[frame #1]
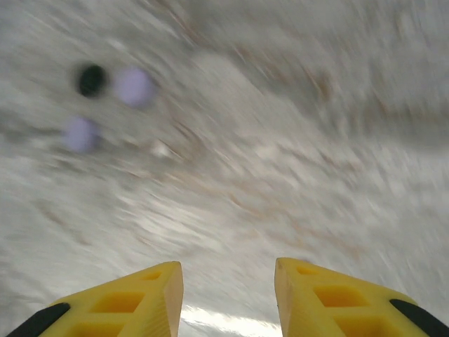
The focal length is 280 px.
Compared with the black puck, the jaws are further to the right in the image.
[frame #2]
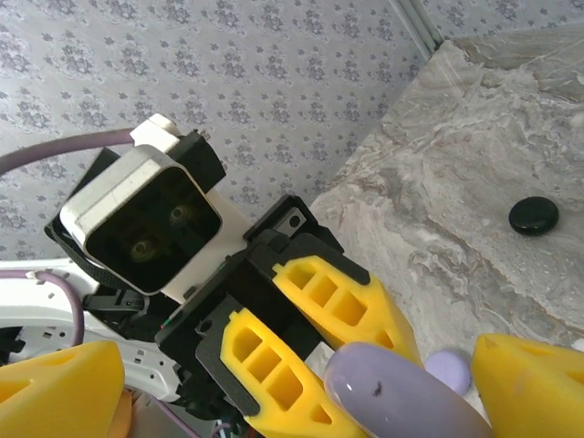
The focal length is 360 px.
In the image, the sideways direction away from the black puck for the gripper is left.
